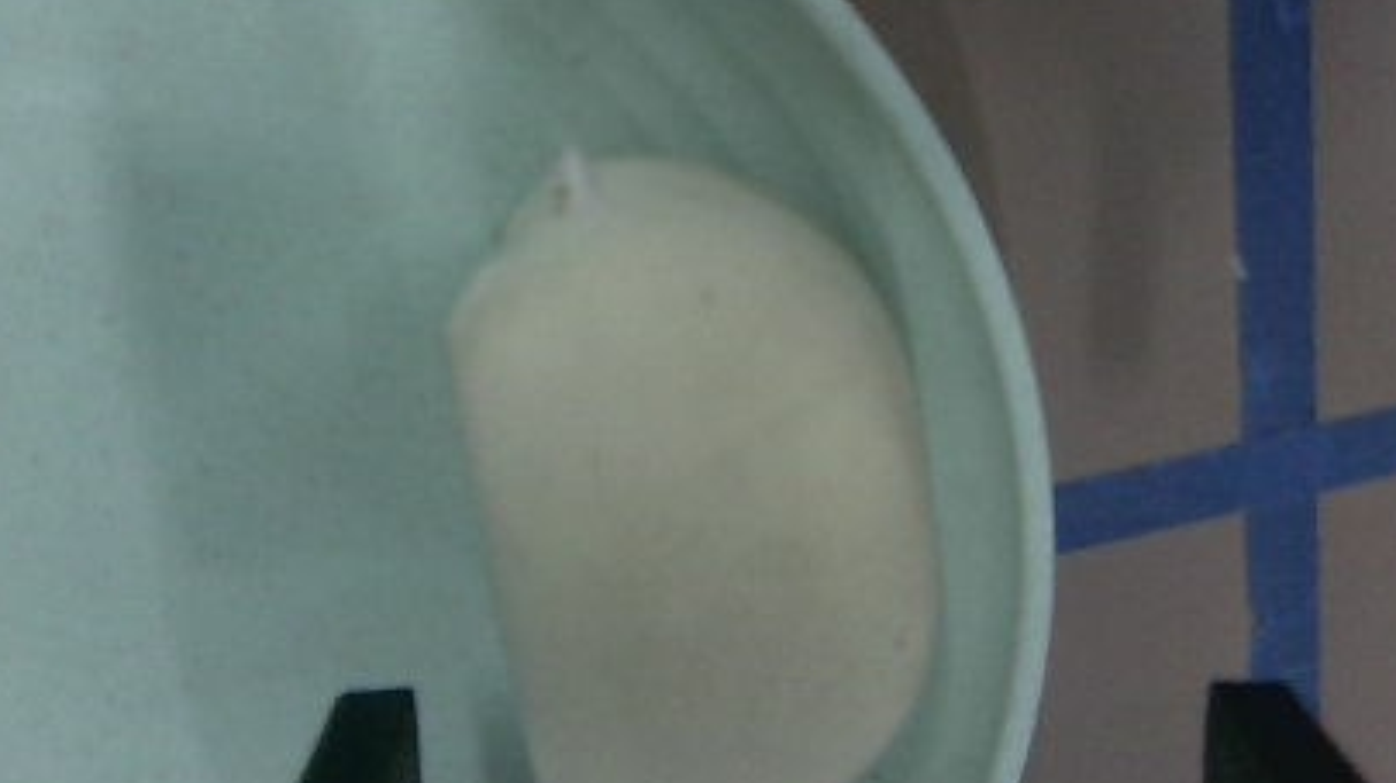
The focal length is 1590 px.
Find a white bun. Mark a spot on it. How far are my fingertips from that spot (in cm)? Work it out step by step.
Where the fingertips would meet: at (804, 751), depth ≈ 16.0 cm
White bun: at (691, 536), depth ≈ 14.6 cm
Ahead = object depth − fingertip depth = 14.6 − 16.0 = -1.4 cm
Right of the fingertips ≈ -1.1 cm
Down from the fingertips ≈ -2.5 cm
Distance = √(ahead² + right² + down²) = √((-1.4)² + (-1.1)² + (-2.5)²) = 3.1 cm
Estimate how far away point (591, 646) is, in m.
0.149
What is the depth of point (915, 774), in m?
0.177
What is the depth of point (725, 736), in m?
0.151
